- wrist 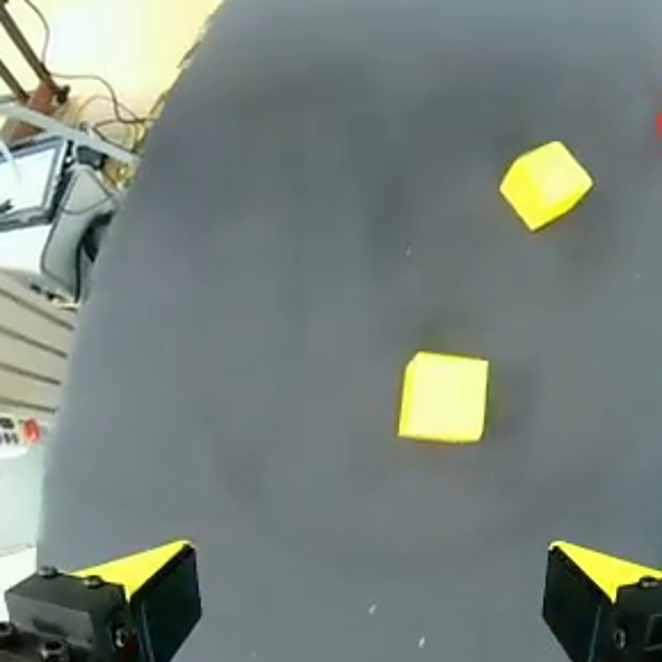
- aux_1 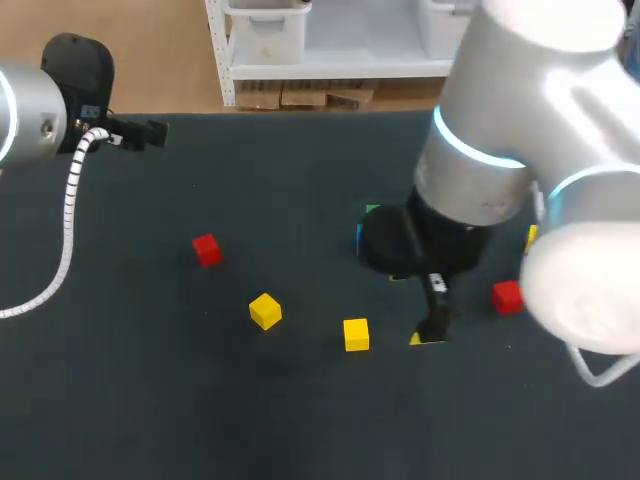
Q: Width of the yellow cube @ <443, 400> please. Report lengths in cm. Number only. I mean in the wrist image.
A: 3.3
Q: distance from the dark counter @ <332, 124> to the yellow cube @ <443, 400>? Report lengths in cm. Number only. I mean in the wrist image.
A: 16.2
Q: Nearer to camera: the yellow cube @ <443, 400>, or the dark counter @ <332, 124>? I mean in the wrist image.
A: yellow cube
